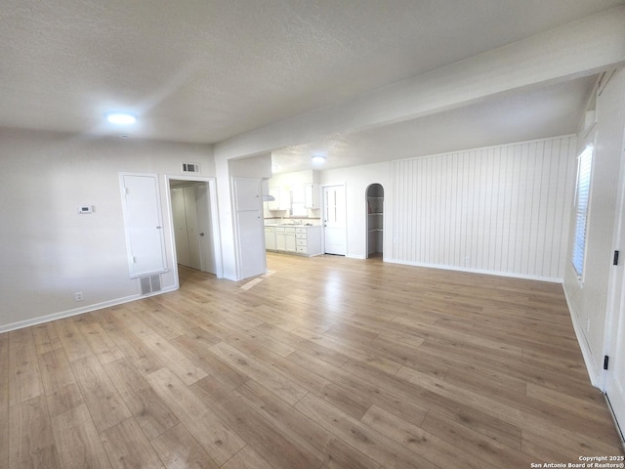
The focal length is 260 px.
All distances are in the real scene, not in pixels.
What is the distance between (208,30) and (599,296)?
358 centimetres

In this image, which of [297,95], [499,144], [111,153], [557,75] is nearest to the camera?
[557,75]

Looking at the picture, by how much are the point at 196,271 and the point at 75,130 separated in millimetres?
3563

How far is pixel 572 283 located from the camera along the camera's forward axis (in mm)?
3457

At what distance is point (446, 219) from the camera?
5641mm

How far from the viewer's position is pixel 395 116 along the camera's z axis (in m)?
2.59

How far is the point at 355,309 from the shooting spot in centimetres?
367

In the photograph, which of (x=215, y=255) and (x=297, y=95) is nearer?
(x=297, y=95)

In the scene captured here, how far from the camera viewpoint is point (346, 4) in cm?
154

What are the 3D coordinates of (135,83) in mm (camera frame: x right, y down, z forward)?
(-1628, -1386, 2387)

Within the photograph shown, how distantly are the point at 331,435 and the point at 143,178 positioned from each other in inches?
181

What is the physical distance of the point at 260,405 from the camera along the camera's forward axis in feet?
6.37

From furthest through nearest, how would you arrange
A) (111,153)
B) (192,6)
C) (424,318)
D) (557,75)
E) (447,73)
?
(111,153) → (424,318) → (447,73) → (557,75) → (192,6)

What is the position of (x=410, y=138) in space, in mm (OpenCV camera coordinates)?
(1604, -1572, 4246)

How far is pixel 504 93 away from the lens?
2062 millimetres

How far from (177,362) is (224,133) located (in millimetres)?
3361

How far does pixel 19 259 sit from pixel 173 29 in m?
3.82

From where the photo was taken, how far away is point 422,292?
14.0ft

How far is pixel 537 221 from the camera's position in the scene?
466 cm

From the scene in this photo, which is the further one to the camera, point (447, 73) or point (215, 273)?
point (215, 273)

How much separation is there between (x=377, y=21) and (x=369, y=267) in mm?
5030

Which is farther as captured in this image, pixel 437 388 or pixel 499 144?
pixel 499 144

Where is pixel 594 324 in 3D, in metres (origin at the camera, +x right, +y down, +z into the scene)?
(2.41, 0.77, 2.22)
